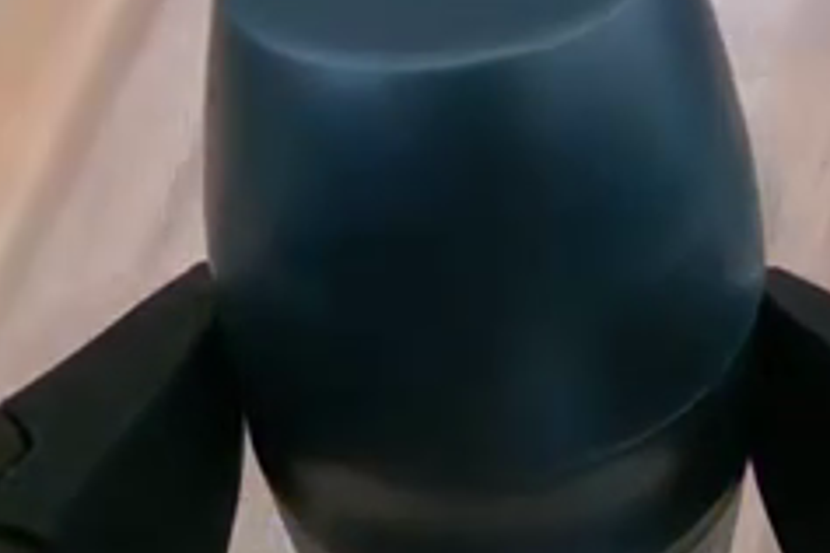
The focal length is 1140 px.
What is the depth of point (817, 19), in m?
0.322
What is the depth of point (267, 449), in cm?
9.2
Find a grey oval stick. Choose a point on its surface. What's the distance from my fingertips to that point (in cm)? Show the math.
Where the fingertips would meet: pixel (499, 328), depth ≈ 11.0 cm
Grey oval stick: pixel (485, 246), depth ≈ 7.5 cm
Forward = object depth - fingertip depth = 7.5 - 11.0 = -3.5 cm
Right of the fingertips ≈ -0.4 cm
Down from the fingertips ≈ -1.1 cm
Total distance = √(forward² + right² + down²) = √((-3.5)² + (-0.4)² + (-1.1)²) = 3.7 cm
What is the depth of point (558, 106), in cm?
7.2
